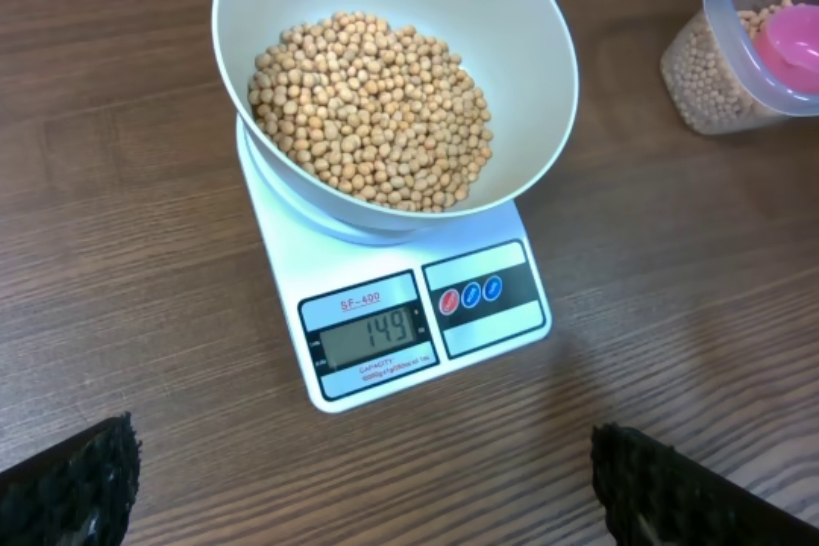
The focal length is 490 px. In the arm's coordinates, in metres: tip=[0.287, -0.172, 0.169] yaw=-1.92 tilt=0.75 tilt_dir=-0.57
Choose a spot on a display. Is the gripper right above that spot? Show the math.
Display: pixel (357, 340)
Where the gripper would land: (308, 425)
Error right in the picture ≈ 0.023 m
Error up in the picture ≈ 0.045 m
Picture right, in the arm's axes = (cos(yaw), sin(yaw)) = (cos(-1.92), sin(-1.92)) = (-0.342, -0.940)
Picture up, in the arm's axes = (-sin(yaw), cos(yaw)) = (0.940, -0.342)
Move = error right × picture right + error up × picture up = 0.023 × (-0.342, -0.940) + 0.045 × (0.940, -0.342) = (0.034, -0.037) m
Target = tip + move = (0.287, -0.172) + (0.034, -0.037) = (0.321, -0.209) m
Length of the move = √(0.034² + (-0.037)²) = 0.050 m
Lined up (within 0.02 m)? 0.050 ≥ 0.02, so no
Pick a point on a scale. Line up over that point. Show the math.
Scale: pixel (411, 304)
Where the gripper would land: (308, 425)
Error right in the picture ≈ 0.053 m
Error up in the picture ≈ 0.065 m
Picture right, in the arm's axes = (cos(yaw), sin(yaw)) = (cos(-1.92), sin(-1.92)) = (-0.342, -0.940)
Picture up, in the arm's axes = (-sin(yaw), cos(yaw)) = (0.940, -0.342)
Move = error right × picture right + error up × picture up = 0.053 × (-0.342, -0.940) + 0.065 × (0.940, -0.342) = (0.043, -0.072) m
Target = tip + move = (0.287, -0.172) + (0.043, -0.072) = (0.330, -0.244) m
Length of the move = √(0.043² + (-0.072)²) = 0.084 m
Lined up already (within 0.02 m)? 0.084 ≥ 0.02, so no
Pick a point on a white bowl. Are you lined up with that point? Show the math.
White bowl: pixel (508, 37)
Where the gripper would land: (308, 425)
Error right in the picture ≈ 0.093 m
Error up in the picture ≈ 0.202 m
Picture right, in the arm's axes = (cos(yaw), sin(yaw)) = (cos(-1.92), sin(-1.92)) = (-0.342, -0.940)
Picture up, in the arm's axes = (-sin(yaw), cos(yaw)) = (0.940, -0.342)
Move = error right × picture right + error up × picture up = 0.093 × (-0.342, -0.940) + 0.202 × (0.940, -0.342) = (0.158, -0.157) m
Target = tip + move = (0.287, -0.172) + (0.158, -0.157) = (0.445, -0.329) m
Length of the move = √(0.158² + (-0.157)²) = 0.223 m
Lined up (within 0.02 m)? 0.223 ≥ 0.02, so no
